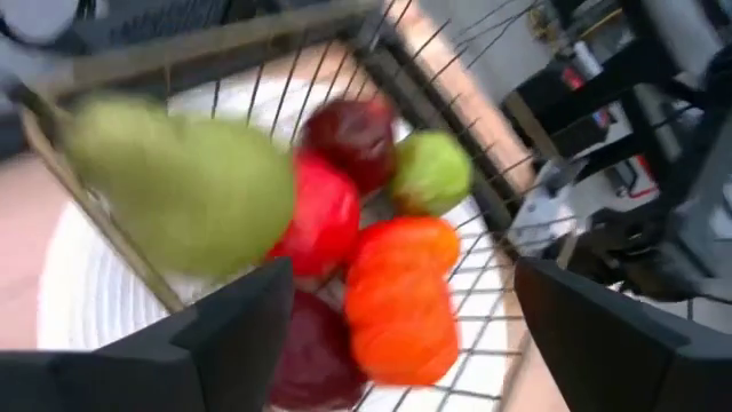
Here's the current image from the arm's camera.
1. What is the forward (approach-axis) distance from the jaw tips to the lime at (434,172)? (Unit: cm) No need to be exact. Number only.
18
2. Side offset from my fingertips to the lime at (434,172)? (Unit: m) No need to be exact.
0.04 right
